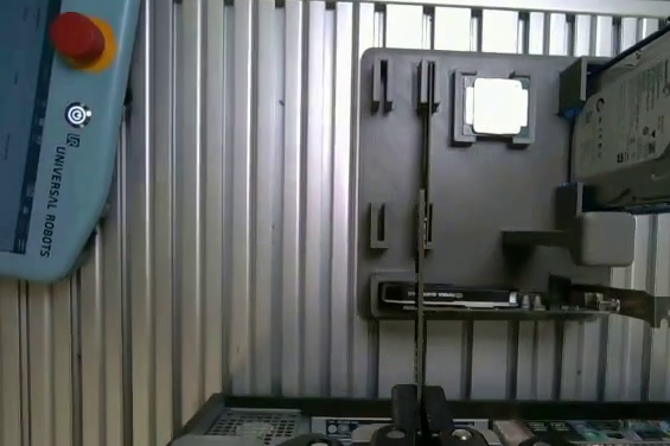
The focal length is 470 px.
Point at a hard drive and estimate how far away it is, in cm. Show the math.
Position in the image: (657, 137)
Endpoints: (650, 42), (667, 203)
Size in the image = √((667 - 650)² + (203 - 42)²) = 162 px
Real size ≈ 10.1 cm
Depth = focal length × real size / size in the image = 470 × 10.1 / 162 = 29.3 cm
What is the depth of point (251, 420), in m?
0.357
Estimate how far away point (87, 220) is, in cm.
33.6
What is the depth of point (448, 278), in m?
0.382
